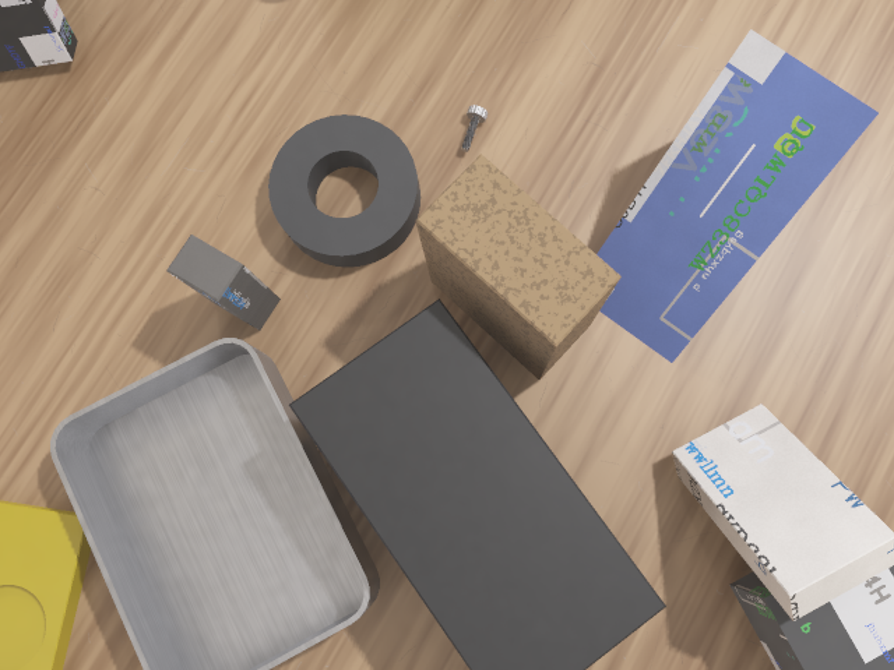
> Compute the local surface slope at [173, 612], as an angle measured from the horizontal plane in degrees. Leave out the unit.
0
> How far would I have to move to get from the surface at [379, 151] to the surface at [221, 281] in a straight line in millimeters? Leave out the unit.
99
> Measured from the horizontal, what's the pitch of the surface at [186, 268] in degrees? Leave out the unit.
0
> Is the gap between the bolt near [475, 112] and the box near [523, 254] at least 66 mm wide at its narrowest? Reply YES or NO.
NO
